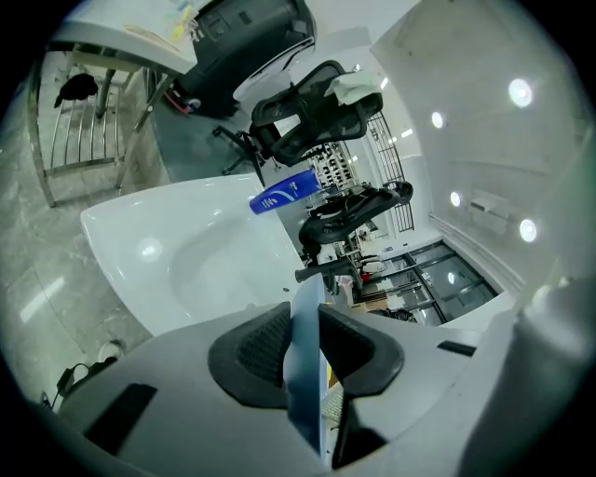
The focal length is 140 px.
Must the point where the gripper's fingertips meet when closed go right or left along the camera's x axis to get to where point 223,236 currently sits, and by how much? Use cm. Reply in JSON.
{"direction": "left", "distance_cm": 15.8}

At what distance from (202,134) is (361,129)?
110.5cm

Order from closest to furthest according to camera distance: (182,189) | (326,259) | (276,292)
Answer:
1. (182,189)
2. (276,292)
3. (326,259)

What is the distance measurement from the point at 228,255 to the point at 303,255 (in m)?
0.976

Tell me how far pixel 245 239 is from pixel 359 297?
4.970 metres

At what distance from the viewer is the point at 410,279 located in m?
4.007

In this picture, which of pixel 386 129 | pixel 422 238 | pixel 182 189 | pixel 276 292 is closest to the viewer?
pixel 182 189

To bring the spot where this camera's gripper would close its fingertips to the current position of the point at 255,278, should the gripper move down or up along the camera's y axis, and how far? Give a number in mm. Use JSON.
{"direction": "down", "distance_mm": 43}

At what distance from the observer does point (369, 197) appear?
3.029ft

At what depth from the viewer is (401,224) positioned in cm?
524.9

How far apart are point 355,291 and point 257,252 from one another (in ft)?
16.402

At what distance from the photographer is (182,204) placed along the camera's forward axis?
176 millimetres

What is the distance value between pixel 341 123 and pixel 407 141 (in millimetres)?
5885

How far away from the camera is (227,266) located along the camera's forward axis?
24.5 centimetres

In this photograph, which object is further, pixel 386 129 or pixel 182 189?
pixel 386 129

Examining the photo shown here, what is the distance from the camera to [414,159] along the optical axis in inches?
163.13

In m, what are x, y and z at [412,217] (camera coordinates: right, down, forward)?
(4.683, -0.800, 5.020)

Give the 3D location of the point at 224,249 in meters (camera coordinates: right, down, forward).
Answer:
(-0.145, 0.024, 0.249)

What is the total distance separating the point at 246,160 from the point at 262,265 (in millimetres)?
1158

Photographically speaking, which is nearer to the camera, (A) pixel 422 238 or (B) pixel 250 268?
(B) pixel 250 268

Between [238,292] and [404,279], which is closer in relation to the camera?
[238,292]

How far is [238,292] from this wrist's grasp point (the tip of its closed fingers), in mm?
204

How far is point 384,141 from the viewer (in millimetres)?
4294

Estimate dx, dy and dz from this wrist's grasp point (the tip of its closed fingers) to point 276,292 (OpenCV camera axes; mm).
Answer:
(-75, 96, 250)

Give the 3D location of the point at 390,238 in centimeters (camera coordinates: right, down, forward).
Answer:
(377.7, 10.7, 536.0)

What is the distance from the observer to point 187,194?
18.7 cm

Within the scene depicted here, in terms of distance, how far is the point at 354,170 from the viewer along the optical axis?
4876mm
